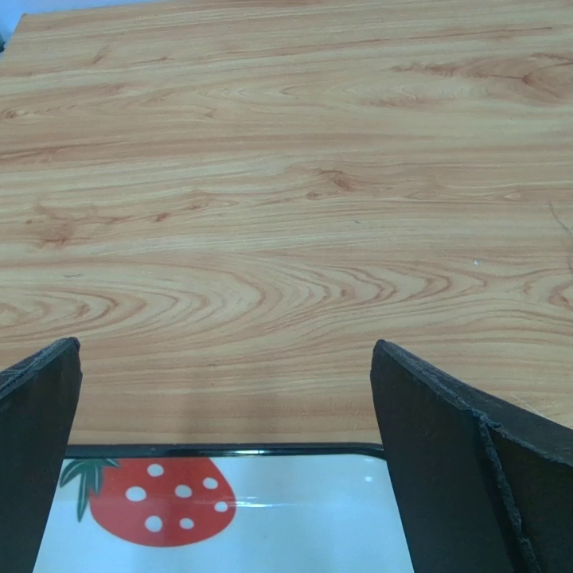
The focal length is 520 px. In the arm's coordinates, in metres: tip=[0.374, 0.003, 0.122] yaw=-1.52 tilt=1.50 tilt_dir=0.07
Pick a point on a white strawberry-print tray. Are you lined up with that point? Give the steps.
White strawberry-print tray: at (246, 514)
Spot straight below the gripper: (257, 461)
Gap right in the image ≈ -0.006 m
Gap up in the image ≈ -0.020 m
Image right, in the arm's axes = (cos(yaw), sin(yaw)) = (cos(-1.52), sin(-1.52)) = (0.051, -0.999)
Image up, in the arm's axes = (-sin(yaw), cos(yaw)) = (0.999, 0.051)
Move = gap right · image right + gap up · image up = -0.006 · (0.051, -0.999) + (-0.020) · (0.999, 0.051) = (-0.020, 0.005) m
New position = tip + move = (0.374, 0.003) + (-0.020, 0.005) = (0.354, 0.008) m
Distance to move = √((-0.020)² + 0.005²) = 0.021 m
Lined up (within 0.02 m)? 0.021 ≥ 0.02, so no
